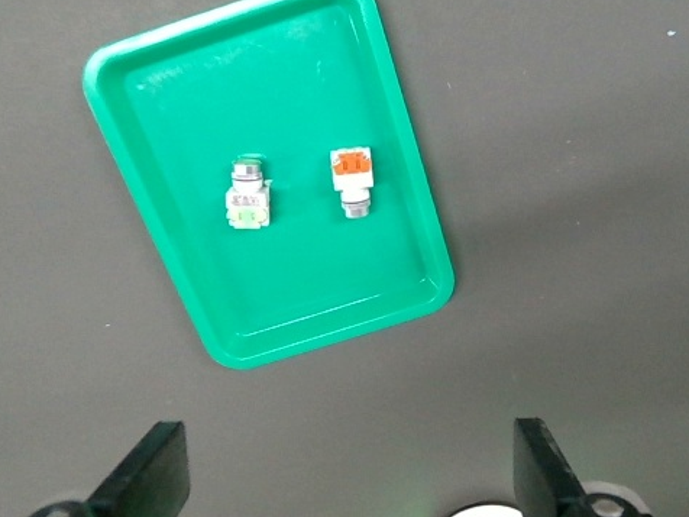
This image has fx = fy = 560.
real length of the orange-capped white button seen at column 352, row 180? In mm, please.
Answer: 68 mm or so.
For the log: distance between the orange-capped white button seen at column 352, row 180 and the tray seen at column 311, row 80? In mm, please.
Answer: 100 mm or so.
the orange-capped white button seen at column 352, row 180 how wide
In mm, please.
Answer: About 37 mm, judging by the image.
